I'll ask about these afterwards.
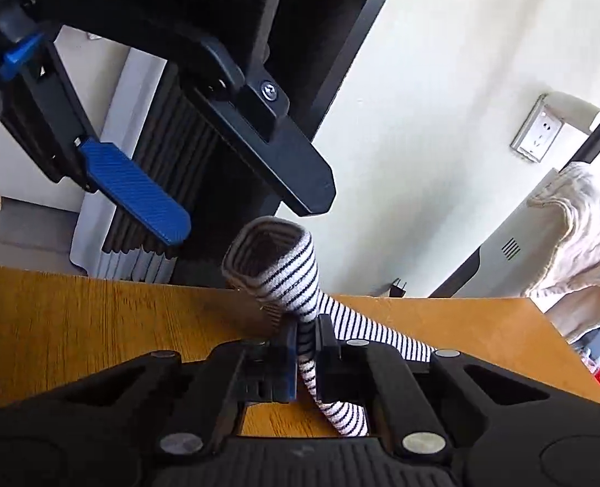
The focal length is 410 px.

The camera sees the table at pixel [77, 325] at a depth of 16.4 cm.
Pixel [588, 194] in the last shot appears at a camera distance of 40.3 cm.
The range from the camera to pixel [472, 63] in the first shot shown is 49.8 cm.
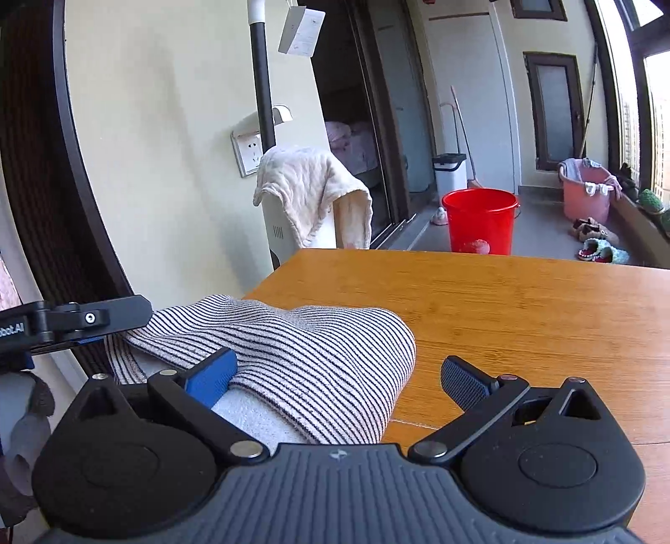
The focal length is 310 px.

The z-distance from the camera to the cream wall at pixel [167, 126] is 50.4 cm.
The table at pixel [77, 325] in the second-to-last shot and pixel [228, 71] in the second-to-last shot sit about 13.6 cm from each other.
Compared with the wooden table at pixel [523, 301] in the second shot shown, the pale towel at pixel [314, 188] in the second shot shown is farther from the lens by 22.7 cm.
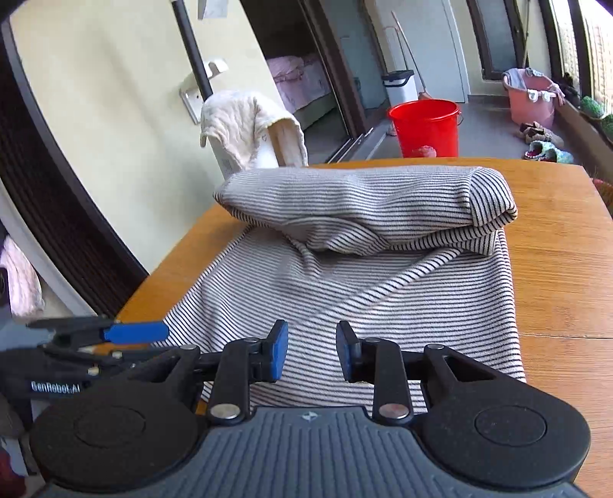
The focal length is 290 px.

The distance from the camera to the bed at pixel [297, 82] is 189.7 cm.
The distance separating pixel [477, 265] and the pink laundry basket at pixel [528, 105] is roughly 184.7 cm.
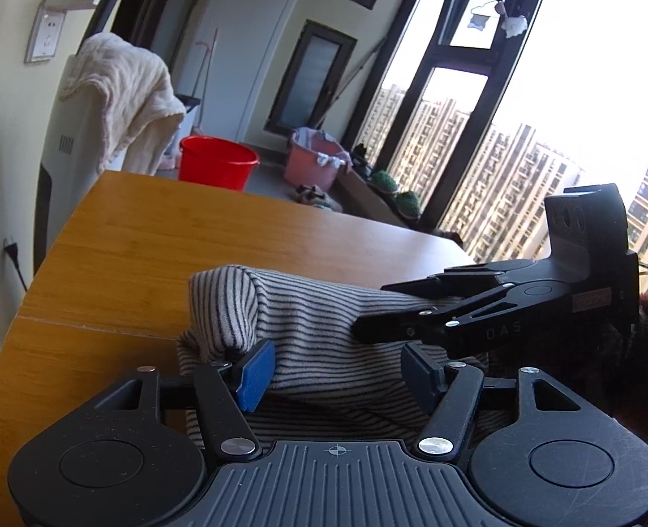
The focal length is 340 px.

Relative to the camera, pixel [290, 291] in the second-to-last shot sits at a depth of 25.6 cm.
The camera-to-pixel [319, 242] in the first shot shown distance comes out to 61.8 cm.
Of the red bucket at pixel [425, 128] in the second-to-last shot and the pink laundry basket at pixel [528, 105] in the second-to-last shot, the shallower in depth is the red bucket.
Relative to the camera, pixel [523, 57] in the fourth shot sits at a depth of 115.4 cm.
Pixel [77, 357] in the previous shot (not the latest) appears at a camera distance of 12.9 cm.
